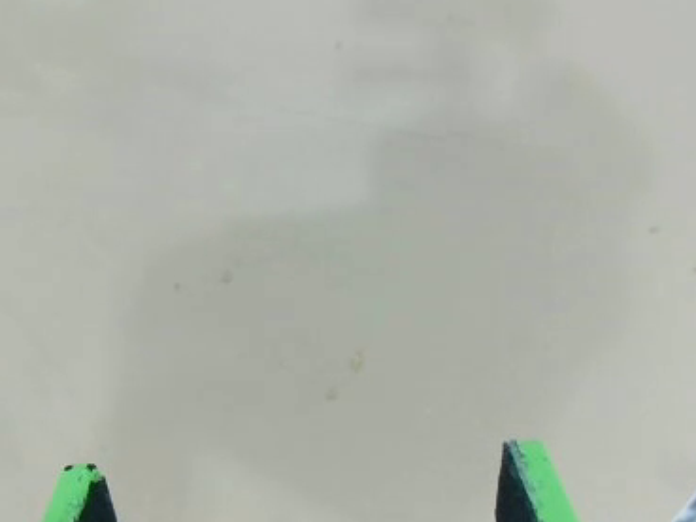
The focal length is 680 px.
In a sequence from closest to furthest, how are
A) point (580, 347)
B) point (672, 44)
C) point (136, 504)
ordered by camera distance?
1. point (672, 44)
2. point (580, 347)
3. point (136, 504)

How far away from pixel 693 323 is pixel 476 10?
0.645 ft

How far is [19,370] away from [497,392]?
0.26 metres

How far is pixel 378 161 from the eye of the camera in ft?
1.04

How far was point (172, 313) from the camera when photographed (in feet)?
1.11

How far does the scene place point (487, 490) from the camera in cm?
36.3

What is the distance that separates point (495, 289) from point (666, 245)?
94 millimetres

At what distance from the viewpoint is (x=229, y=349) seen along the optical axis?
343mm

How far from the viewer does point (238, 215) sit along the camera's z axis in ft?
1.07

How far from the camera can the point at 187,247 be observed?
1.081 feet

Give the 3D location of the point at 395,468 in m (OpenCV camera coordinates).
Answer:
(0.027, 0.112, 0.360)

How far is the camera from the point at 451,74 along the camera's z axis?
0.31m

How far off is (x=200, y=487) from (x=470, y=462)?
151 millimetres

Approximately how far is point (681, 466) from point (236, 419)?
0.853 ft

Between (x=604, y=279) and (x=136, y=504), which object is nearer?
(x=604, y=279)

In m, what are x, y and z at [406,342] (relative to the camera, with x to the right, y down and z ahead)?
(0.029, 0.040, 0.341)

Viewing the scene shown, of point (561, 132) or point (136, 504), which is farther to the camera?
point (136, 504)

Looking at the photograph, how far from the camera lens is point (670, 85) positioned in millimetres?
305

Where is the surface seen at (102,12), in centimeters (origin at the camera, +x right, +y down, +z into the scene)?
(-11.5, -12.1, 30.0)

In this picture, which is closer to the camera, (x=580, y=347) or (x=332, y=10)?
(x=332, y=10)

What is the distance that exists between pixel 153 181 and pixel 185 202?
0.062 ft

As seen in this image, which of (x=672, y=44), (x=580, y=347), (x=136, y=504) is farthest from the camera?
(x=136, y=504)

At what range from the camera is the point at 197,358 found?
34.5 centimetres
